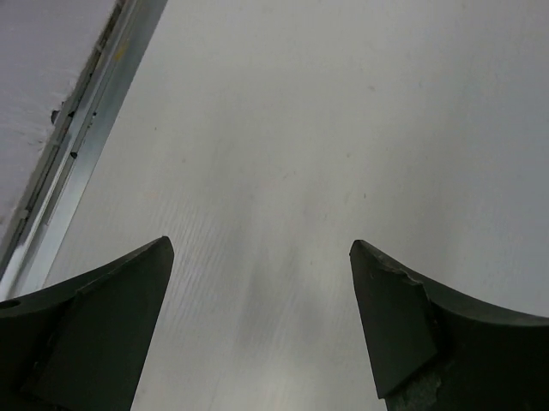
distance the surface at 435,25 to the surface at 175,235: 0.30 metres.
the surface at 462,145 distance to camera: 0.29 metres.
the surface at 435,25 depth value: 0.31 metres.
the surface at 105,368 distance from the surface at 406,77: 0.31 metres.
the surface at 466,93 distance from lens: 0.30 metres.
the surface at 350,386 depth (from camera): 0.25 metres.
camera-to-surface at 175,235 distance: 0.27 metres.
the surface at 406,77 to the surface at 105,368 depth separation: 0.21 metres.
